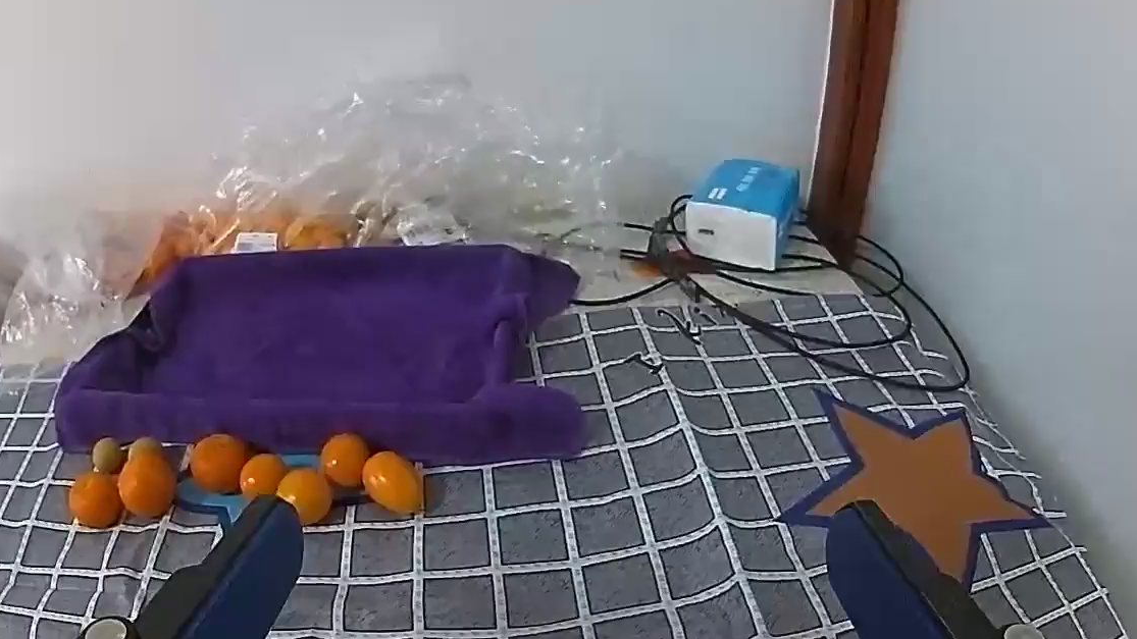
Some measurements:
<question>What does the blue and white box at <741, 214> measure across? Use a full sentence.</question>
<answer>The blue and white box at <741, 214> measures 4 inches across.</answer>
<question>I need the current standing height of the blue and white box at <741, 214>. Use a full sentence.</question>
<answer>As it sits, the blue and white box at <741, 214> is 2 inches tall.</answer>
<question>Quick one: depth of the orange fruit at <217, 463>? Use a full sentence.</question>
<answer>The depth of the orange fruit at <217, 463> is 14 inches.</answer>
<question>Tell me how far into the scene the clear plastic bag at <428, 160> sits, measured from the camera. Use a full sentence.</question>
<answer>The camera is separated from the clear plastic bag at <428, 160> by 24 inches.</answer>
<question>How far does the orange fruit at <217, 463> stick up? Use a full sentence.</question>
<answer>As it sits, the orange fruit at <217, 463> is 1 inch tall.</answer>
